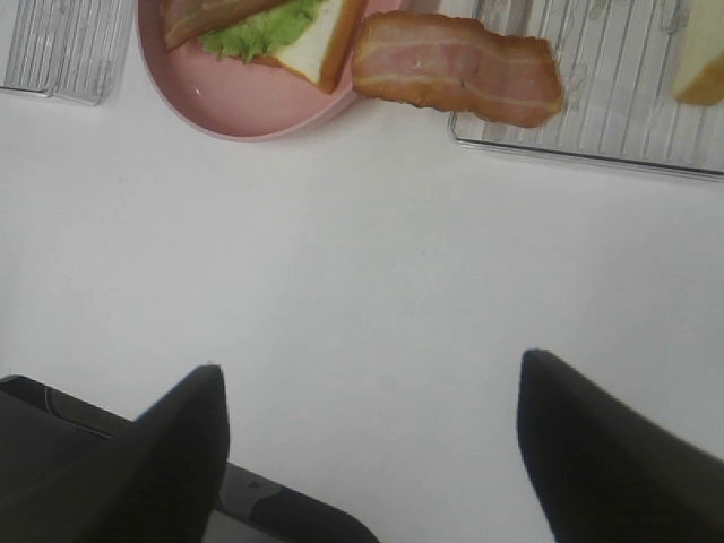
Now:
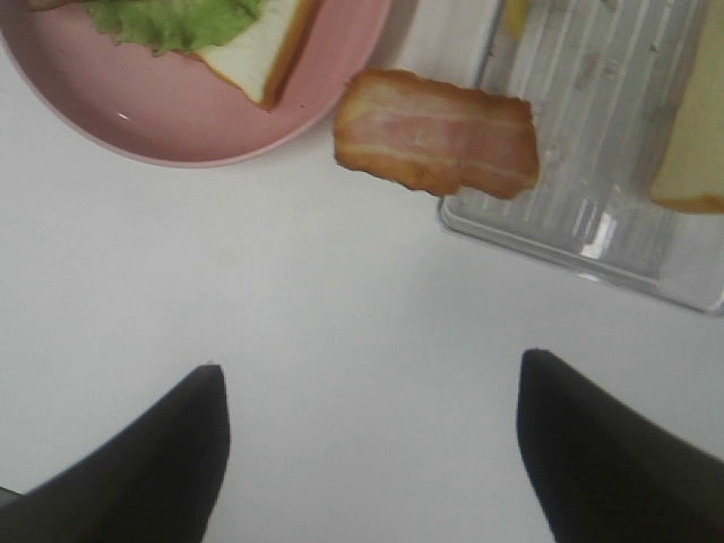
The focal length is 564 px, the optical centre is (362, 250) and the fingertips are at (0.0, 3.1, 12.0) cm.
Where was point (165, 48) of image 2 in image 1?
[250, 54]
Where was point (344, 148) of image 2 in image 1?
[361, 82]
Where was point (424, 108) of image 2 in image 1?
[422, 38]
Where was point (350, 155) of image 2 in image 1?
[366, 86]
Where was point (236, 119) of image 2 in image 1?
[306, 103]
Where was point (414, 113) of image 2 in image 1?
[413, 43]
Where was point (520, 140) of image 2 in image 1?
[541, 73]
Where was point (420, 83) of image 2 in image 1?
[414, 17]
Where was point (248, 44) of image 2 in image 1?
[308, 40]
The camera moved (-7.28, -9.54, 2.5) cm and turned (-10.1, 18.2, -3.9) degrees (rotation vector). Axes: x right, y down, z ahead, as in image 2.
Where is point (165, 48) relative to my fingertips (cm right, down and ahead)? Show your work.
In image 1: (250, 54)
Lens distortion: small
Corrected for the turn = (250, 54) rotated by (10.1, -18.2, 3.9) degrees = (44, -118)
Parallax in y = -118 - 48 = -166 px
Pixels from centre = -118 - 250 = -368 px
Depth = (focal length * move down - pixels from centre * move ahead) / parallax = (564 * (-9.54) - (-368) * 2.5) / (-166) = (-5380.56 - (-920)) / (-166) = -4460.56 / (-166) = 26.9 cm
Right of the camera = (x - centre x) * depth / focal length = (165 - 362) * 26.9 / 564 = -9.4 cm
Down from the camera = (y - centre y) * depth / focal length = (48 - 250) * 26.9 / 564 = -9.6 cm
Offset = (right, down, depth) - fingertips = (-9.4, -9.6, 26.9) - (0.0, 3.1, 12.0) = (-9.4, -12.7, 14.9) cm
Between the fingers? no
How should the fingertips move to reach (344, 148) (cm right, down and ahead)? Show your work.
In image 1: (361, 82)
Lens distortion: small
Corrected for the turn = (361, 82) rotated by (10.1, -18.2, 3.9) degrees = (185, -53)
Parallax in y = -53 - 148 = -201 px
Pixels from centre = -53 - 250 = -303 px
Depth = (focal length * move down - pixels from centre * move ahead) / parallax = (564 * (-9.54) - (-303) * 2.5) / (-201) = (-5380.56 - (-757.5)) / (-201) = -4623.06 / (-201) = 23.0 cm
Right of the camera = (x - centre x) * depth / focal length = (344 - 362) * 23.0 / 564 = -0.7 cm
Down from the camera = (y - centre y) * depth / focal length = (148 - 250) * 23.0 / 564 = -4.2 cm
Offset = (right, down, depth) - fingertips = (-0.7, -4.2, 23.0) - (0.0, 3.1, 12.0) = (-0.7, -7.3, 11.0) cm
Between the fingers? no
